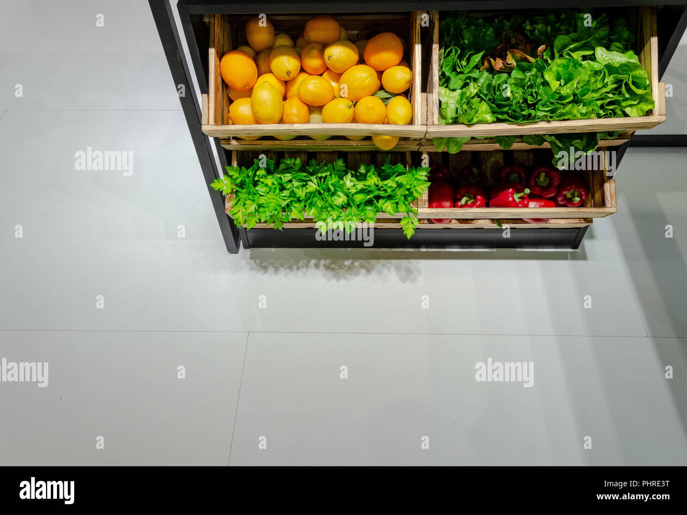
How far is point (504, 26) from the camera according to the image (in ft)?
6.79

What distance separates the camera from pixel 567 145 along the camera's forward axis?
2086mm

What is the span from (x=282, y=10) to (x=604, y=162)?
1602 millimetres

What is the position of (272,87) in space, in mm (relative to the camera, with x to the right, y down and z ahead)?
(-281, -670, 1964)

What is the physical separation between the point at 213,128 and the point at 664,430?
7.61 ft

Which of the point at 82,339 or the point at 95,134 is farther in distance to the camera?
the point at 95,134

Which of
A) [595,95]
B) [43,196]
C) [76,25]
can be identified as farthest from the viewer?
[76,25]

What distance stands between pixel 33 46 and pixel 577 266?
4328 mm

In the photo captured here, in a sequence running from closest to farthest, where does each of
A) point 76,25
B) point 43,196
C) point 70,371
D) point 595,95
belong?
point 595,95, point 70,371, point 43,196, point 76,25

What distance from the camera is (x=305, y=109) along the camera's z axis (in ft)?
6.70

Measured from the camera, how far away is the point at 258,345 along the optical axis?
2.48 meters

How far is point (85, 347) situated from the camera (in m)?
2.49

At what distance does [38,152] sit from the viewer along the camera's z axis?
3.31 m

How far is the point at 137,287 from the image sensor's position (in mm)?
2698

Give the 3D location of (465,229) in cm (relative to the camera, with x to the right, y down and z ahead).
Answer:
(66, -15, 267)

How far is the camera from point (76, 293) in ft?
8.80

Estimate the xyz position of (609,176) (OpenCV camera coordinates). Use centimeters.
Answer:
(129, -39, 241)

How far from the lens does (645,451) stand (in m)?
2.13

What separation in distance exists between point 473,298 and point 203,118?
159 cm

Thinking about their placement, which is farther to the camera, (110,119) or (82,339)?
(110,119)

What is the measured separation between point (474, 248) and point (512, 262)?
213 mm

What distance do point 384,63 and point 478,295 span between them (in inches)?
50.4
